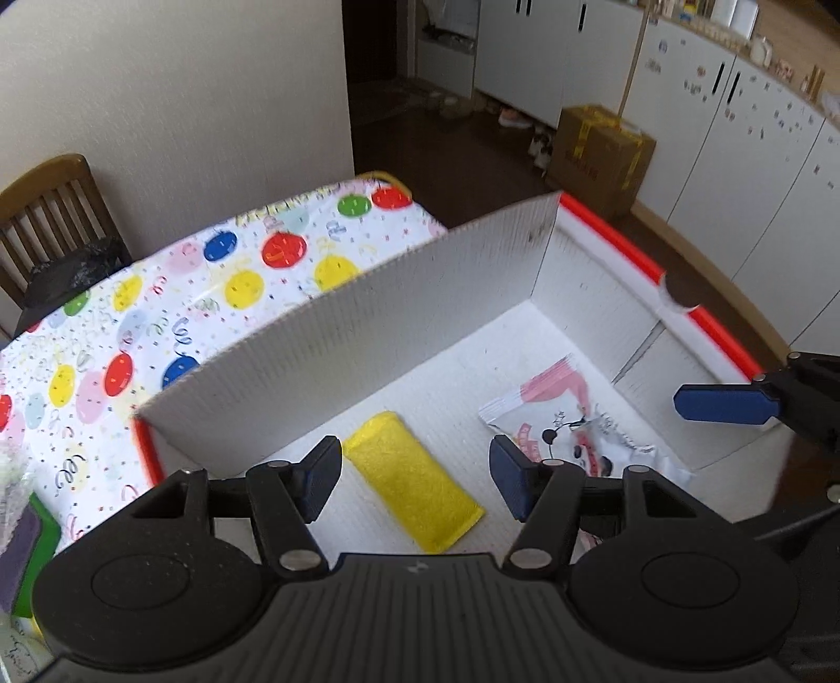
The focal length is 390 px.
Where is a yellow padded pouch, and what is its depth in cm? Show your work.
Pixel: (433, 508)
Edge pixels: (385, 504), (434, 459)
Size in pixels = √((434 − 385)² + (504 − 459)²) = 67 px
Physical size ≈ 4.0 cm
Distance = focal length × physical size ÷ size in pixels = 390 × 4.0 ÷ 67 = 23.3 cm
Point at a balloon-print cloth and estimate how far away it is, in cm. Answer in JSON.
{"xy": [129, 347], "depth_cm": 28.7}
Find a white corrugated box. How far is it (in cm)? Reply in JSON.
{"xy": [430, 335], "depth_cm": 26.6}
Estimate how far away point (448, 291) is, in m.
0.242
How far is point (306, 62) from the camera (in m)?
0.825
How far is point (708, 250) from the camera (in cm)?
134.5
